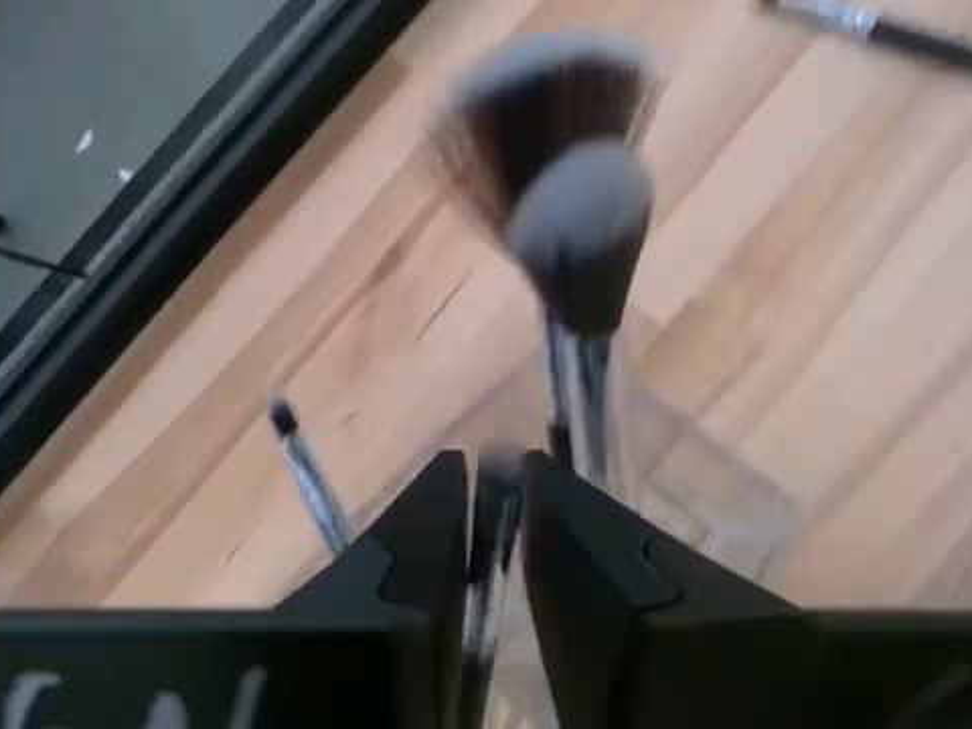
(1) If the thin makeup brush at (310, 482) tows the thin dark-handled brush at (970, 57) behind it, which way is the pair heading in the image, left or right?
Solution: left
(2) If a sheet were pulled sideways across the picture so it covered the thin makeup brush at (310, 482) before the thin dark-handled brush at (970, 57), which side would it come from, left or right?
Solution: left
